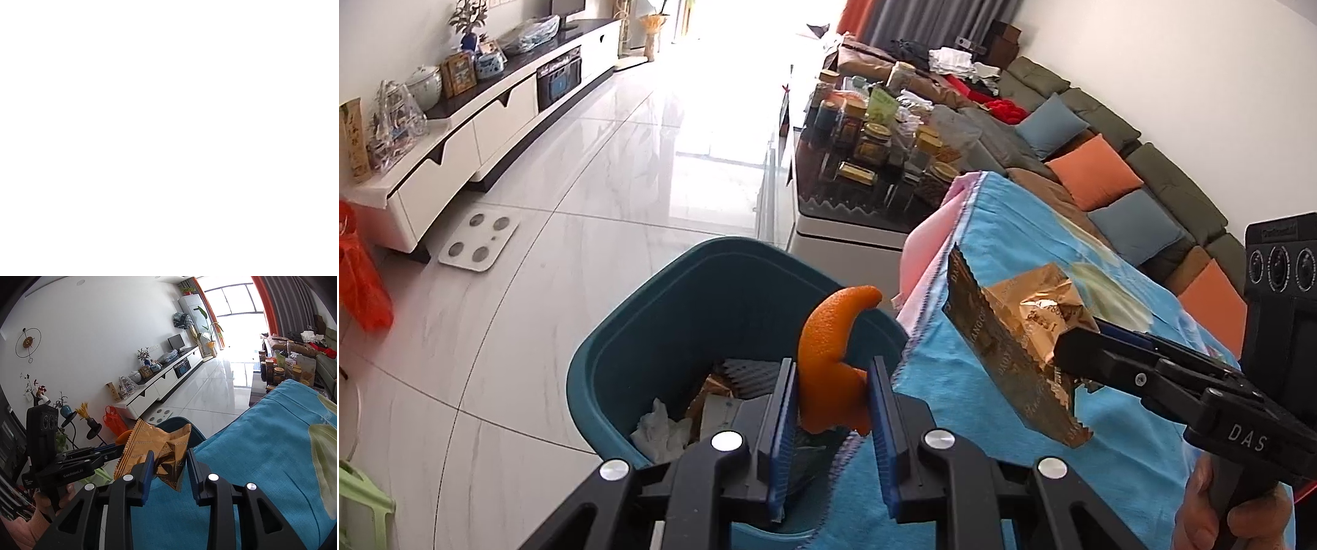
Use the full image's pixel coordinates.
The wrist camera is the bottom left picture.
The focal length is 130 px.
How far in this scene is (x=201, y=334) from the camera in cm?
244.8

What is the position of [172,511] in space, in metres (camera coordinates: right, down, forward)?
(0.004, 0.107, 0.130)

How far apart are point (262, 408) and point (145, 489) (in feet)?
0.740

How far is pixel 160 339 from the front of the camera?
2.081 meters

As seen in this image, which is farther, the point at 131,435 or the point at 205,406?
the point at 205,406

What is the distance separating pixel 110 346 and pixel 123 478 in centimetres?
194.0

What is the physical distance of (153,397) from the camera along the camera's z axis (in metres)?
1.750

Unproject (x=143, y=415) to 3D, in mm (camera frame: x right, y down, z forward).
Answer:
(-370, -86, 1824)

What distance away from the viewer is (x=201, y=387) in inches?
72.92

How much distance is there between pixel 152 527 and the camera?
11.8 cm

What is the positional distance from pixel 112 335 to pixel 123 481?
2042mm

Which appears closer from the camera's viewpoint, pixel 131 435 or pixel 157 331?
pixel 131 435

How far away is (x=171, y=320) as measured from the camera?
2184 mm

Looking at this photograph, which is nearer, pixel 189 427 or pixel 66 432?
pixel 189 427

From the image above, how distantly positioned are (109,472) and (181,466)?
4.690 ft

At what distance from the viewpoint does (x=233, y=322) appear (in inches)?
96.66

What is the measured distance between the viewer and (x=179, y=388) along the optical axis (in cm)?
207.5
